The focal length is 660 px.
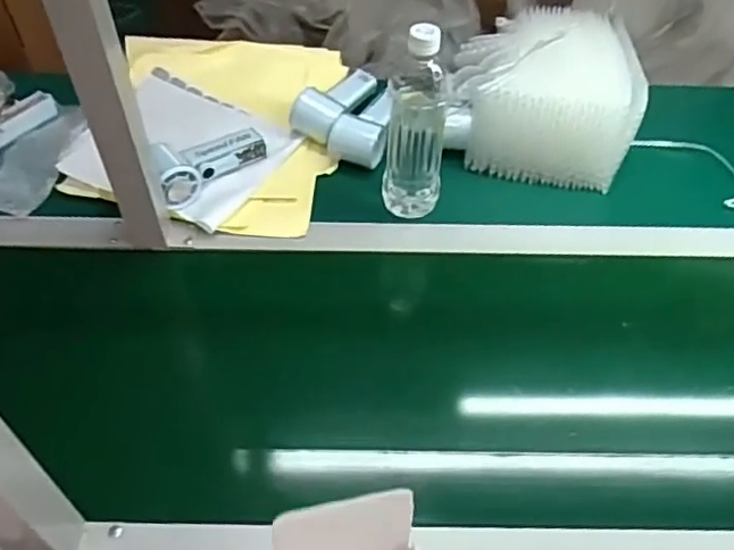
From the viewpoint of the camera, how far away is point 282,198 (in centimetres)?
78.8

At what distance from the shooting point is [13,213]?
749 millimetres

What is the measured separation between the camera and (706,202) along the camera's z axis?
808 mm

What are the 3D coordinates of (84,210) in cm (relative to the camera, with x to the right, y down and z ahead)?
(-34.5, -7.8, 80.9)

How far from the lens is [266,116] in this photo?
0.875 m

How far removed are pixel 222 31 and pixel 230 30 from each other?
22 millimetres

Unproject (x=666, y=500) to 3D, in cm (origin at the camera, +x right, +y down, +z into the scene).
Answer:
(31.1, 23.4, 68.8)

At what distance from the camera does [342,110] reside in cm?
82.3

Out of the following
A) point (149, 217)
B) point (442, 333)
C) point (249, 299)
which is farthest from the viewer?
point (442, 333)

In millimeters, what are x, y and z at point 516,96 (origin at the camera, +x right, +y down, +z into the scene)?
(166, -199, 739)

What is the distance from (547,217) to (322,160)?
0.290 metres

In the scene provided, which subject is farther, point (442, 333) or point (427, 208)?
point (442, 333)

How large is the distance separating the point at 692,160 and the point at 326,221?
18.03 inches

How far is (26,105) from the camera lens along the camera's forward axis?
0.843 metres

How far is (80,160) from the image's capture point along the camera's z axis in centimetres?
79.8

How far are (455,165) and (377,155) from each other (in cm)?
10.1

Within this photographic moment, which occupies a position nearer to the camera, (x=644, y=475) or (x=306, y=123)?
(x=644, y=475)

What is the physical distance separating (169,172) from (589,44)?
19.44 inches

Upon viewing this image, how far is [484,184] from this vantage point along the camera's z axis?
2.716ft

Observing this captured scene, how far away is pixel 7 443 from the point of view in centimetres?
40.9

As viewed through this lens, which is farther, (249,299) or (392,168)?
(249,299)

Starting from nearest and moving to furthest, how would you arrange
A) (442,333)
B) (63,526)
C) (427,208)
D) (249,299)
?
(63,526) < (427,208) < (249,299) < (442,333)

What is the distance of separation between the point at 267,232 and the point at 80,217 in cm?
24.1
